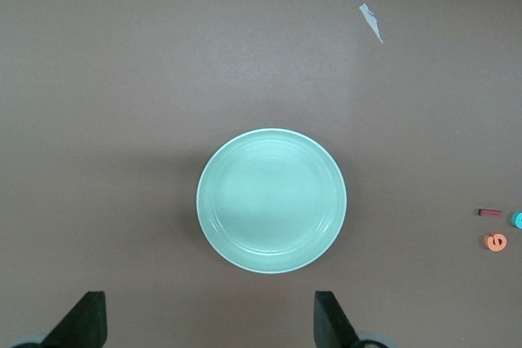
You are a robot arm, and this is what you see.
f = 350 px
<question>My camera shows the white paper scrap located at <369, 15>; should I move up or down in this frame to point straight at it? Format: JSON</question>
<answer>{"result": "up"}</answer>
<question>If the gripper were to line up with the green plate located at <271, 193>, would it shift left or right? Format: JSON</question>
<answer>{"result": "right"}</answer>
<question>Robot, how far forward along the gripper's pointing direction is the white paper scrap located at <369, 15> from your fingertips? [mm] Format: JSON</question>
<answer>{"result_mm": 305}</answer>
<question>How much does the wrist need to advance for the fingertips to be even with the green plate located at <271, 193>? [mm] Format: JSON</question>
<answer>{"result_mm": 320}</answer>
